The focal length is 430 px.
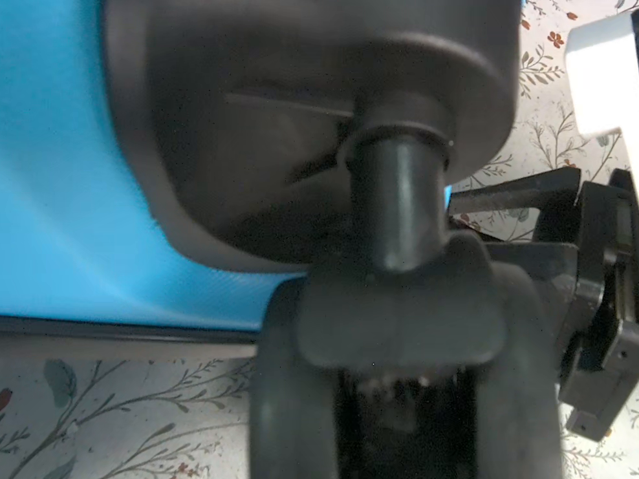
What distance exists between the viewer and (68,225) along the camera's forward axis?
0.088 metres

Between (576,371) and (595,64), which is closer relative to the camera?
(595,64)

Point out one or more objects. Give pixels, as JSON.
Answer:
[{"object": "black wheel", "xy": [389, 303]}]

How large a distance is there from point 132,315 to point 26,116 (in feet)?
0.151

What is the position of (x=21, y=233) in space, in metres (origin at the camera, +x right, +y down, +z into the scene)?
(-0.051, -0.001, 0.089)

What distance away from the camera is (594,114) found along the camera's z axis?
0.384 feet

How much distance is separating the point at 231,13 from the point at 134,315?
2.77 inches

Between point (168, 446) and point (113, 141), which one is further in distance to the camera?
point (168, 446)

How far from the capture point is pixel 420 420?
0.211 feet

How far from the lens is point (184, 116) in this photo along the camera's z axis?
6.7 cm

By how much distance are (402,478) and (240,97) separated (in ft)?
0.197

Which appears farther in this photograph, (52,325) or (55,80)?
(52,325)

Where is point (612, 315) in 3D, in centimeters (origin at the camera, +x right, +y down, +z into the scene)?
(10.5, 2.6, 14.0)

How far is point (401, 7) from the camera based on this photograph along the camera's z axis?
0.191 feet

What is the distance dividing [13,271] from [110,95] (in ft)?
0.151

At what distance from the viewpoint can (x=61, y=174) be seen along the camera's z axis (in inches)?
3.19

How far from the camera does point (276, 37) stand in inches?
2.36

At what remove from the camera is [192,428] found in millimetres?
251
